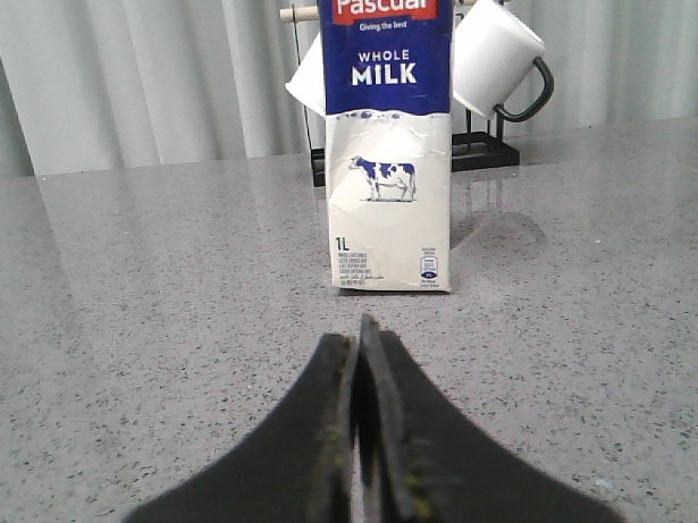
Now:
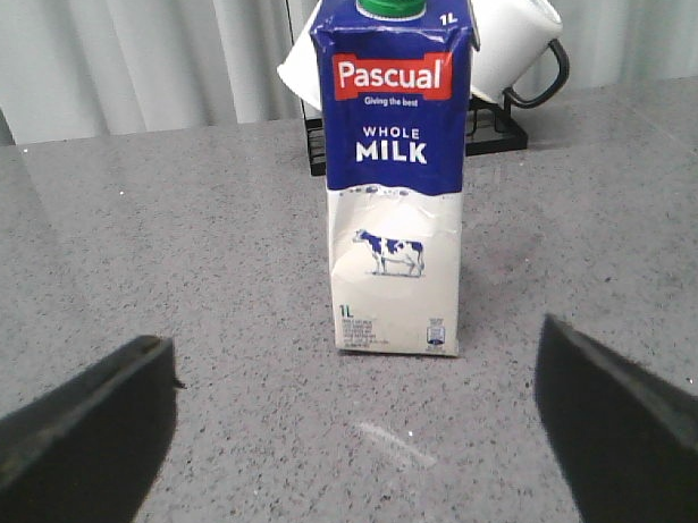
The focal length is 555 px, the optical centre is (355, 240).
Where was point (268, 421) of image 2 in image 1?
[264, 340]
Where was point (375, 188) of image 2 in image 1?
[369, 113]
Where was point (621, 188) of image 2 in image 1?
[608, 186]
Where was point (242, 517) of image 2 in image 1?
[234, 403]
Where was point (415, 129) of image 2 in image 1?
[406, 50]
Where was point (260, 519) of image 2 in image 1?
[252, 403]
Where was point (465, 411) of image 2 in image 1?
[458, 328]
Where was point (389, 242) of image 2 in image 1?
[383, 166]
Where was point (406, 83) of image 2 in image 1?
[396, 6]
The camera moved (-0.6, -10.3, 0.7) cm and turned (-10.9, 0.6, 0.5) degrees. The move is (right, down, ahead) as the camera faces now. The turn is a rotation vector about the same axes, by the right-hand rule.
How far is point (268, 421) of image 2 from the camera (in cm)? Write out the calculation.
Match in image 1: (264, 340)
Lens distortion: small
Corrected for the turn = (264, 340) rotated by (10.9, -0.6, -0.5) degrees = (260, 234)
Shift in y = 234 − 421 = -187 px
Pixels from centre = 234 − 240 = -6 px
Depth = (focal length × move down − pixels from centre × move ahead) ÷ shift = (555 × (-10.3) − (-6) × 0.7) ÷ (-187) = (-5716.5 − (-4.2)) ÷ (-187) = -5712.3 ÷ (-187) = 30.5 cm
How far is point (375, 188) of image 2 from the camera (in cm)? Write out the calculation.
Match in image 1: (369, 113)
Lens distortion: small
Corrected for the turn = (369, 113) rotated by (10.9, -0.6, -0.5) degrees = (362, -5)
Shift in y = -5 − 188 = -193 px
Pixels from centre = -5 − 240 = -245 px
Depth = (focal length × move down − pixels from centre × move ahead) ÷ shift = (555 × (-10.3) − (-245) × 0.7) ÷ (-193) = (-5716.5 − (-171.5)) ÷ (-193) = -5545 ÷ (-193) = 28.7 cm
